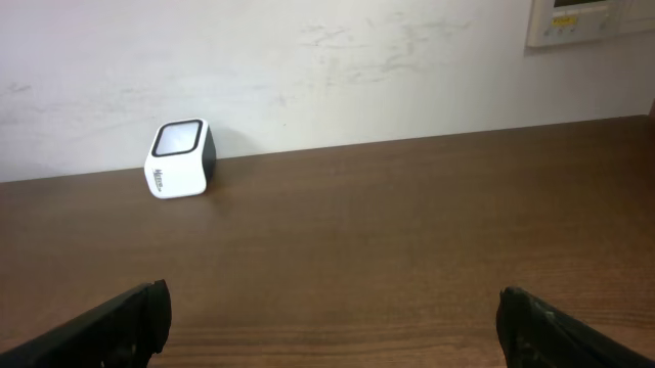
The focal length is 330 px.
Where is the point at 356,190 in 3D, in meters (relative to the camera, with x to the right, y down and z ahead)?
(0.047, 0.012, 0.485)

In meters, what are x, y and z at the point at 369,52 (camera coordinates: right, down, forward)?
(0.075, -0.216, 0.550)

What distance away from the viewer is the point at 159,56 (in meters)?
0.55

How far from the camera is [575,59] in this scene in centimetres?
55.5

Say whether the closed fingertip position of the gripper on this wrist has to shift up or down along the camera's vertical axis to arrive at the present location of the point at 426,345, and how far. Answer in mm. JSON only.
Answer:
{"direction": "down", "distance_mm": 95}

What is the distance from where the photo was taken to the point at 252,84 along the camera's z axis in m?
0.58

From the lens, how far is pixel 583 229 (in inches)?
14.13

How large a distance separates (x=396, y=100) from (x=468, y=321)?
409mm

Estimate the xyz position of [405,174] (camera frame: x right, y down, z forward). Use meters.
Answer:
(0.125, -0.013, 0.511)

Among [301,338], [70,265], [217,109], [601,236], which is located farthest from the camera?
[217,109]

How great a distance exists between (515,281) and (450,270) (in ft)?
0.19

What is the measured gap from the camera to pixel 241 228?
434mm

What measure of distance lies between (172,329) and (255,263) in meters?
0.10

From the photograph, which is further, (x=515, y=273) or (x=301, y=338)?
(x=515, y=273)

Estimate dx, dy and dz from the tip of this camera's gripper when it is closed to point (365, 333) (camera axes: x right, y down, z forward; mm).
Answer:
(35, 92, 184)

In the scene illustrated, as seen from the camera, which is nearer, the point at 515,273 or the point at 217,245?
the point at 515,273

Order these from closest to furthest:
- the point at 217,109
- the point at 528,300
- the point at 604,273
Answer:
the point at 528,300 → the point at 604,273 → the point at 217,109

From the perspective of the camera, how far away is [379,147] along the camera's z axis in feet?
2.00

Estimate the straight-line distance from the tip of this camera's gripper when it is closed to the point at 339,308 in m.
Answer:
0.23

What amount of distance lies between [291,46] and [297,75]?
0.05 metres

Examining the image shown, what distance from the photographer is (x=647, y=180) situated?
0.42 meters

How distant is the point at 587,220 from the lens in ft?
1.21

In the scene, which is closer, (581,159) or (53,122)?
(581,159)

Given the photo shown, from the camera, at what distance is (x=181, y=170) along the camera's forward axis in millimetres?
505

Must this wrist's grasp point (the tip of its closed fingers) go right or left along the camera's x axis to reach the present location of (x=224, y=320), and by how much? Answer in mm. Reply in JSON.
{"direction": "left", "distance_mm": 93}

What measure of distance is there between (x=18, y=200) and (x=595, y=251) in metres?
0.85

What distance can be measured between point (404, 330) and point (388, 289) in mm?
46
